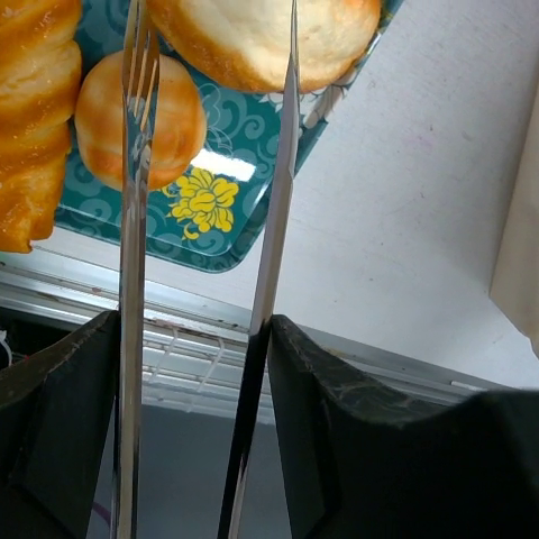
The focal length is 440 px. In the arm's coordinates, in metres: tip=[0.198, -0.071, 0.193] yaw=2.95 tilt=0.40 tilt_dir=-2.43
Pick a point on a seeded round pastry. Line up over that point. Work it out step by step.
Seeded round pastry: pixel (234, 39)
Going straight down, the gripper lands at: (136, 156)
Offset right in the image ~ 0.048 m
Offset up in the image ~ 0.074 m
Image right, in the arm's axes = (cos(yaw), sin(yaw)) = (cos(2.95), sin(2.95)) = (-0.982, 0.190)
Image up, in the arm's axes = (-sin(yaw), cos(yaw)) = (-0.190, -0.982)
Move = offset right * image right + offset up * image up = 0.048 * (-0.982, 0.190) + 0.074 * (-0.190, -0.982) = (-0.061, -0.064) m
Target = tip + move = (0.198, -0.071) + (-0.061, -0.064) = (0.137, -0.135) m
Length of the move = sqrt((-0.061)**2 + (-0.064)**2) = 0.088 m
Lined up before the move (within 0.02 m)? 0.088 >= 0.02, so no
